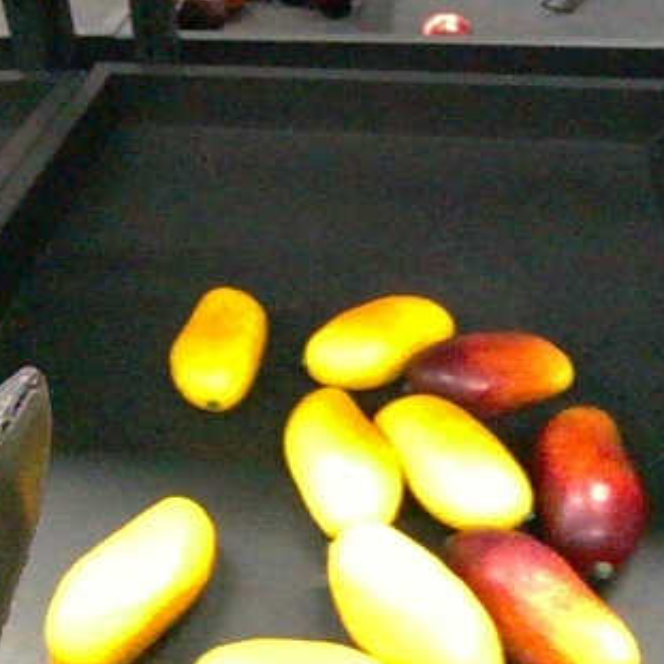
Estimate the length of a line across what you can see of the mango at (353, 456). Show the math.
Physical size ≈ 6.5 cm
Edge pixels: (295, 486), (386, 440)
Apparent size = √((386 - 295)² + (486 - 440)²) = 102 px
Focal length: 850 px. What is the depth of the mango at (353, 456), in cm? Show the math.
Distance from the camera = focal length × physical size / apparent size = 850 × 6.5 / 102 = 54.2 cm
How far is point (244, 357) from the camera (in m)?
0.634
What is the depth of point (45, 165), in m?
0.814
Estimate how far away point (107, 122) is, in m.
0.957
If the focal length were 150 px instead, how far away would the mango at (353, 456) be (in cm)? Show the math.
Distance from the camera = focal length × physical size / apparent size = 150 × 6.5 / 102 = 9.6 cm
